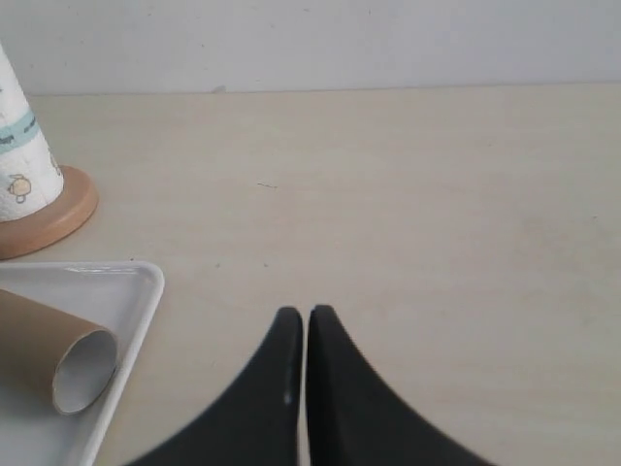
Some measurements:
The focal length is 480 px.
distance pixel 459,252 and the tray at pixel 136,301
(1) 47.7 cm (2) 26.0 cm
Answer:
2
Depth of the tray at pixel 136,301 from the viewer?
(1) 24.6 cm (2) 37.3 cm
Answer:
2
Is pixel 392,345 at less than 74 cm from the camera?
(1) Yes (2) No
Answer:
1
Camera-to-pixel 570,62 range?
(1) 32.9 cm (2) 61.2 cm
Answer:
2
Guess how far pixel 419,430 is from the lens.
(1) 4.8 cm (2) 6.8 cm
Answer:
2
